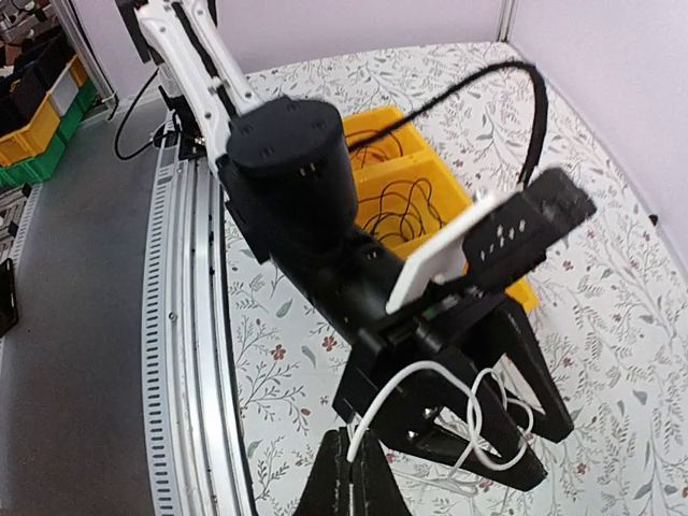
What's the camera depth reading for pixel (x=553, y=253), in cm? 47.1
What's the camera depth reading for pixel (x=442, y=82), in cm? 68.0
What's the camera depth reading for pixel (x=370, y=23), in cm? 75.1
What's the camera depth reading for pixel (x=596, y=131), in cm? 60.3
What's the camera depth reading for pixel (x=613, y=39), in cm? 47.2
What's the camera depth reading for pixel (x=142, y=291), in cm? 47.9
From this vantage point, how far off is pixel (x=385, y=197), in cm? 48.3
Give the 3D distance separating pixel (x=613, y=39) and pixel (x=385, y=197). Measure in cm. 55.1
